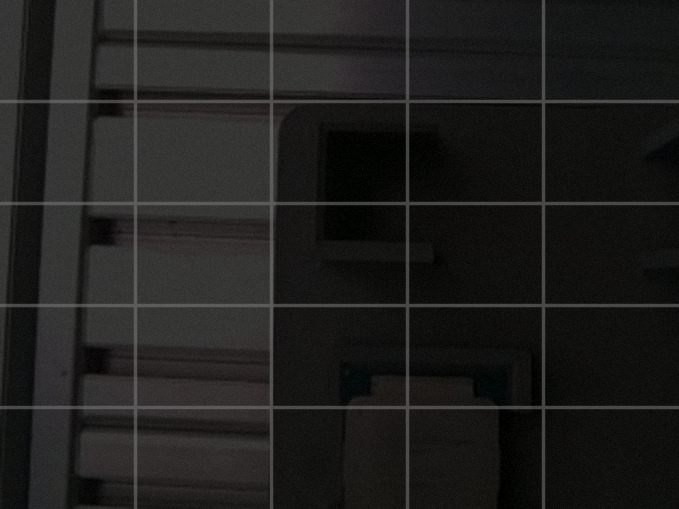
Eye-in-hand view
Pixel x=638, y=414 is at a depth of 24.6 cm.
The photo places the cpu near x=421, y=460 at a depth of 23.8 cm.
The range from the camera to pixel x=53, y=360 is 27.3 cm.
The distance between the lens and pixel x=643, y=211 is 24.7 cm.
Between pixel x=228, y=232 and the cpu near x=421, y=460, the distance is 9.1 cm.
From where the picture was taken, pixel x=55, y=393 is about 27.2 cm away.
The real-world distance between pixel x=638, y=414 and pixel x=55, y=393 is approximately 17.6 cm.
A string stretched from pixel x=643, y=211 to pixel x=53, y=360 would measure 18.4 cm.
